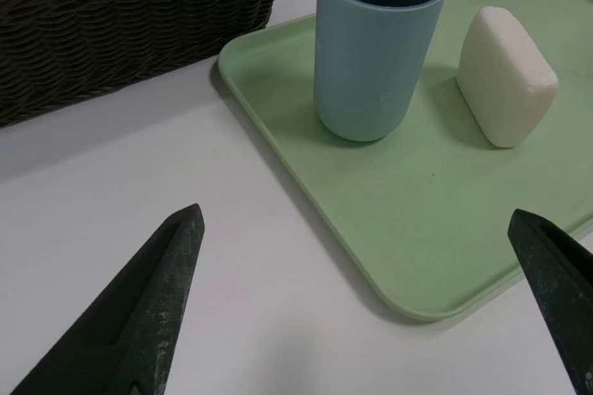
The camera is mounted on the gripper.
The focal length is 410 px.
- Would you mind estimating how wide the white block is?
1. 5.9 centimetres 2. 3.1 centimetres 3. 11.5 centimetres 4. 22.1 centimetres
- 1.
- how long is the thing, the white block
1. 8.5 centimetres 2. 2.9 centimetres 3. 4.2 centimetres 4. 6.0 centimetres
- 1.
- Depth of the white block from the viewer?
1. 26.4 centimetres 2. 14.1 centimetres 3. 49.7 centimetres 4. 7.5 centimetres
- 1.
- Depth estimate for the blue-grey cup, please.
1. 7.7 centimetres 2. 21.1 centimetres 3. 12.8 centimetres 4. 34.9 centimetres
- 2.
